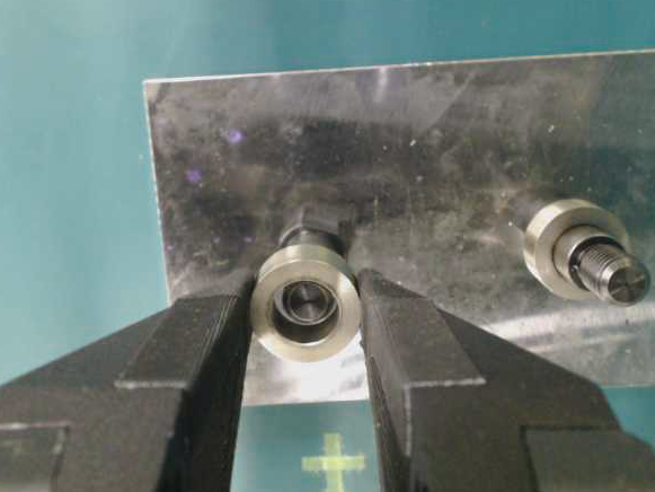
Need depth of the scuffed metal plate located at (x=432, y=142) from the camera.
207 mm
Which is farther out, the silver washer located at (x=302, y=342) or point (x=77, y=290)?
point (x=77, y=290)
For this image, determine the depth of point (x=586, y=312).
218 mm
I need the actual distance from the scuffed metal plate located at (x=432, y=142) to the silver washer located at (x=302, y=342), not the on-screen one.
79 mm
How far apart, point to point, are point (x=144, y=17) and point (x=168, y=459)?
166 mm
I'd like the distance from the camera to point (x=488, y=293).
217 mm
Does point (x=239, y=126) lie farther from the camera than point (x=168, y=459)? Answer yes or no.
yes
Next, the distance between point (x=77, y=290) and point (x=586, y=312).
161 mm
